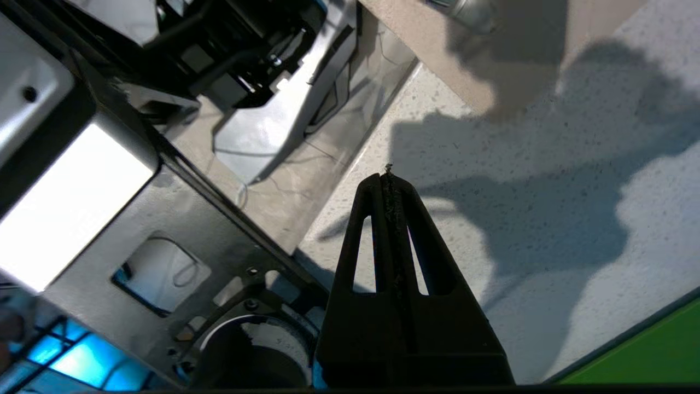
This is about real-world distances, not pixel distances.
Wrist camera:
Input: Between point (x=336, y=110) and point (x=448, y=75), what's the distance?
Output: 25.9 inches
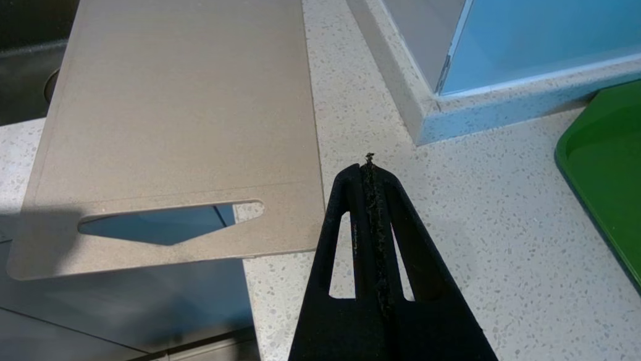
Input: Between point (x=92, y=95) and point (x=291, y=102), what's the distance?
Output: 7.8 inches
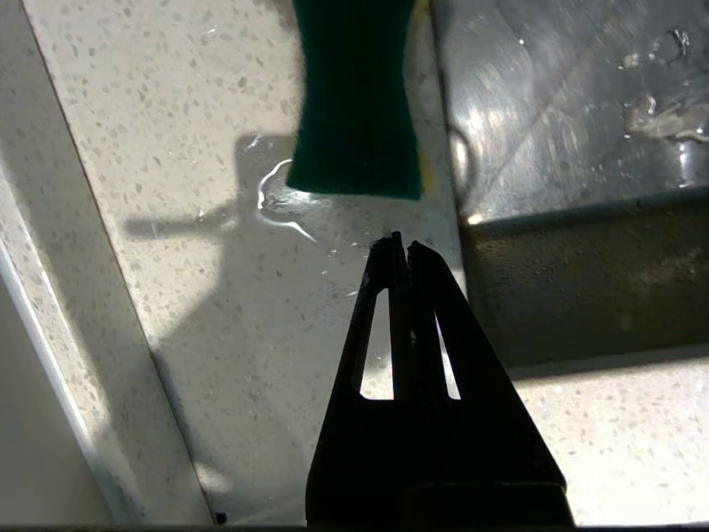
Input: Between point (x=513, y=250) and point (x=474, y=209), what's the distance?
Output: 1.9 inches
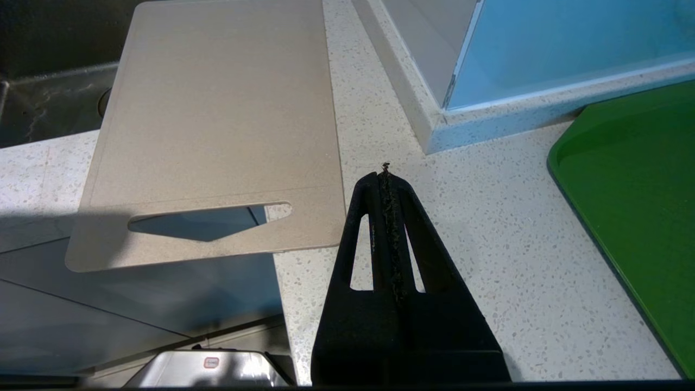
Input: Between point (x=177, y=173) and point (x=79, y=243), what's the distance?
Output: 4.1 inches
